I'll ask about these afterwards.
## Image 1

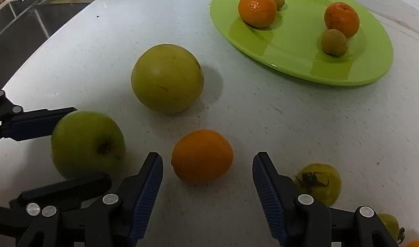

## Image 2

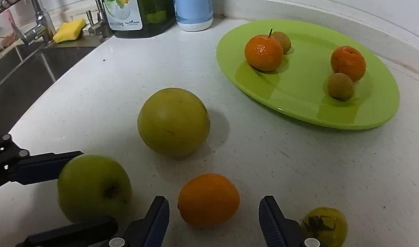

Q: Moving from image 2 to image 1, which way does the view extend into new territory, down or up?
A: Down.
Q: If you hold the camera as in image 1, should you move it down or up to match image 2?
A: Up.
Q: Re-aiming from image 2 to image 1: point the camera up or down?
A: Down.
